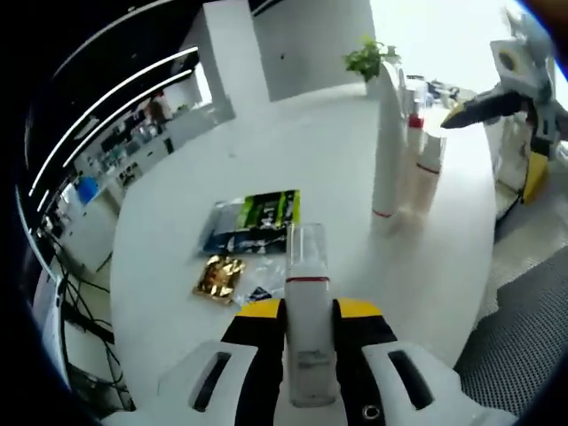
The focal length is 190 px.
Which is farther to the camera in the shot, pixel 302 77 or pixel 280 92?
pixel 280 92

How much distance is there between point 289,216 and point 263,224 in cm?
3.9

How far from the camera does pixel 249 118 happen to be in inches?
31.74

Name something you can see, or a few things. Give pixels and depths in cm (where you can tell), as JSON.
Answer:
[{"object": "red-collared bottle", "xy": [414, 146], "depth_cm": 15.8}, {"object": "green-and-black sachet", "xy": [254, 217], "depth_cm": 27.2}, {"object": "white bottle", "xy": [306, 257], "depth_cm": 11.8}, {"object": "tall white tube", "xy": [388, 142], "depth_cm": 13.1}, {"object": "round white table", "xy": [311, 133], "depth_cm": 47.9}, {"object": "potted plant", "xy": [365, 60]}]

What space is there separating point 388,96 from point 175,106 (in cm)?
424.6

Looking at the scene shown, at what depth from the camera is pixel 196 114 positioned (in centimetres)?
103.3

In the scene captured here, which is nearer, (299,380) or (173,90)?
(299,380)

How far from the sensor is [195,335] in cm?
15.7

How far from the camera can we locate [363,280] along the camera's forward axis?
0.590 feet

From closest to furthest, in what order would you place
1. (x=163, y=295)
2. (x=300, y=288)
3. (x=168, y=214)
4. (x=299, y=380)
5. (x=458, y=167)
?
(x=299, y=380) → (x=300, y=288) → (x=163, y=295) → (x=458, y=167) → (x=168, y=214)

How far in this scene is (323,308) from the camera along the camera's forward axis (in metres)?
0.097

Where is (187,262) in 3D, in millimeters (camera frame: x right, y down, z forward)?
(-170, 65, 237)

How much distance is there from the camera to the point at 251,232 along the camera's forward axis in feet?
0.830

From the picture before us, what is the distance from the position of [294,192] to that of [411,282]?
215 millimetres

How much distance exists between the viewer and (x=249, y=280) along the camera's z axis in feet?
0.665

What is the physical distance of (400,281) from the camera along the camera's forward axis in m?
0.168

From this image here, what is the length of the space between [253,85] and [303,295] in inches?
113.33

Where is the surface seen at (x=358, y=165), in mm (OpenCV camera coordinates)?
(105, -98, 328)
